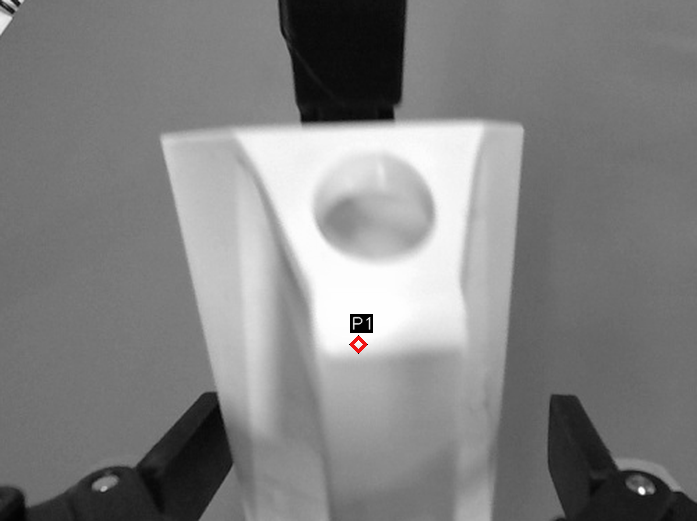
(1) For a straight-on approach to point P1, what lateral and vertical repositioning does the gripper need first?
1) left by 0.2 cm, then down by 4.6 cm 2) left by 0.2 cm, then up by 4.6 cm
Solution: 2)
